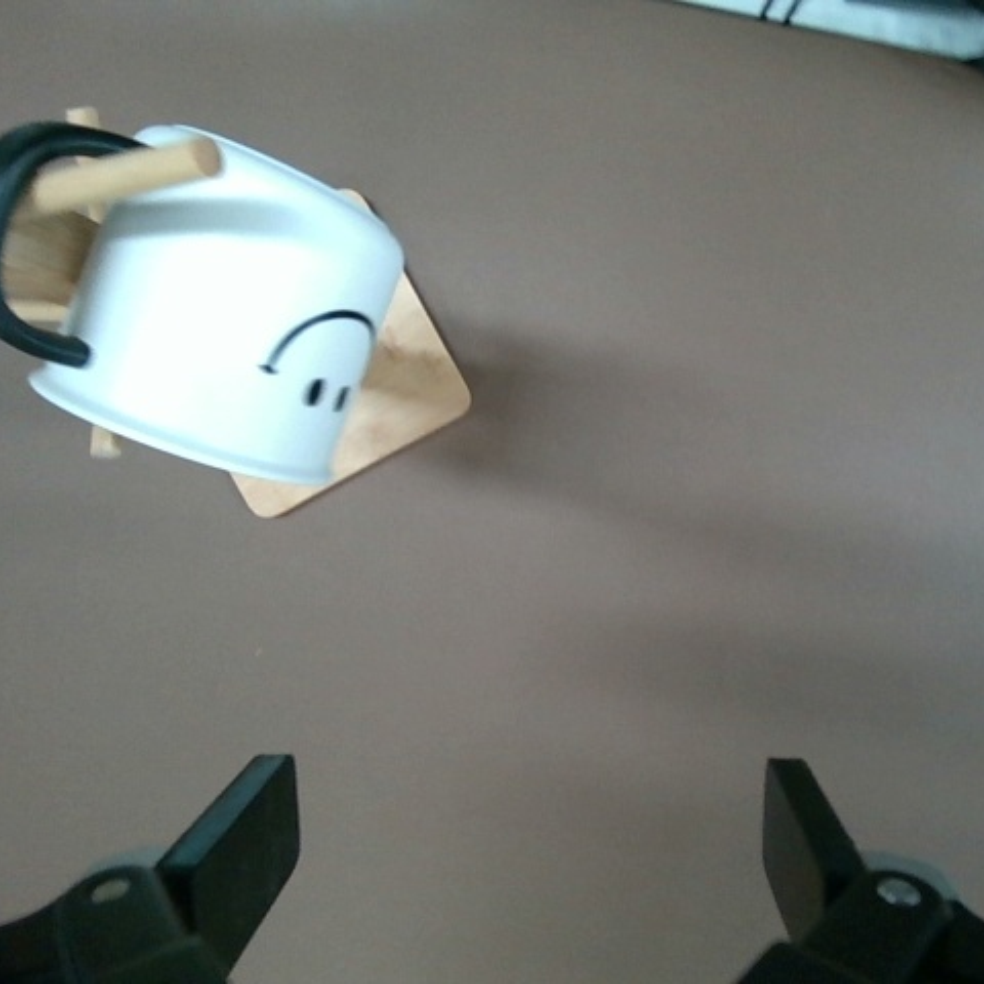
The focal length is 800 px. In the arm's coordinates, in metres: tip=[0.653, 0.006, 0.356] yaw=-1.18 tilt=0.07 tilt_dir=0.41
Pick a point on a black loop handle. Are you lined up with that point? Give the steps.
Black loop handle: pixel (3, 175)
Spot straight below the gripper: (567, 582)
Offset right in the image ≈ -0.125 m
Offset up in the image ≈ 0.143 m
Image right, in the arm's axes = (cos(yaw), sin(yaw)) = (cos(-1.18), sin(-1.18)) = (0.381, -0.925)
Image up, in the arm's axes = (-sin(yaw), cos(yaw)) = (0.925, 0.381)
Move = offset right × image right + offset up × image up = -0.125 × (0.381, -0.925) + 0.143 × (0.925, 0.381) = (0.085, 0.170) m
New position = tip + move = (0.653, 0.006) + (0.085, 0.170) = (0.738, 0.176) m
Length of the move = √(0.085² + 0.170²) = 0.190 m
Lined up (within 0.02 m)? 0.190 ≥ 0.02, so no
